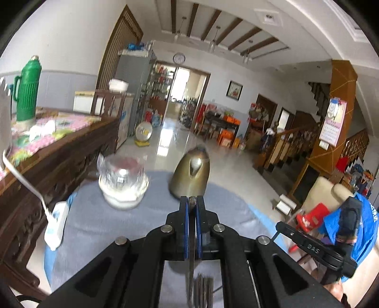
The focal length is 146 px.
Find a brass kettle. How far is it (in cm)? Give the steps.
Pixel: (192, 175)
Endpoints: (175, 169), (208, 177)
Size in pixels = √((208 - 175)² + (177 - 169)²) = 34 px
Real size ≈ 13.5 cm
Depth = focal length × real size / size in pixels = 146 × 13.5 / 34 = 58.0 cm
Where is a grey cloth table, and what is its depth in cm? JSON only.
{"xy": [106, 227], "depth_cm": 35.8}
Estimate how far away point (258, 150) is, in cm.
432.8
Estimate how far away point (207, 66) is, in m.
3.728
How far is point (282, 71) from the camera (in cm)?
298.2
